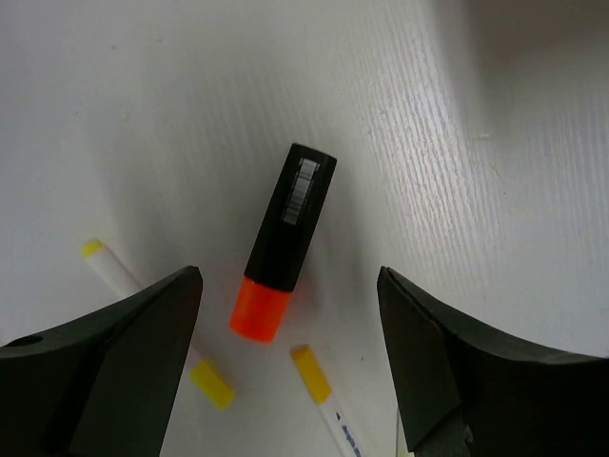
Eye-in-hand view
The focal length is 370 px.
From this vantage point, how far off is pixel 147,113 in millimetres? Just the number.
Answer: 193
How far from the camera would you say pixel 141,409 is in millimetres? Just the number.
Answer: 97
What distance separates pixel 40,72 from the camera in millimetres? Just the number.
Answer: 193
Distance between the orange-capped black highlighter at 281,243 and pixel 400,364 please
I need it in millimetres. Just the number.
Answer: 88
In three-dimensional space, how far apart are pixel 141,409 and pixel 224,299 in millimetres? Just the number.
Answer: 114
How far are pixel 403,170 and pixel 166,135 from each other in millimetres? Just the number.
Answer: 124
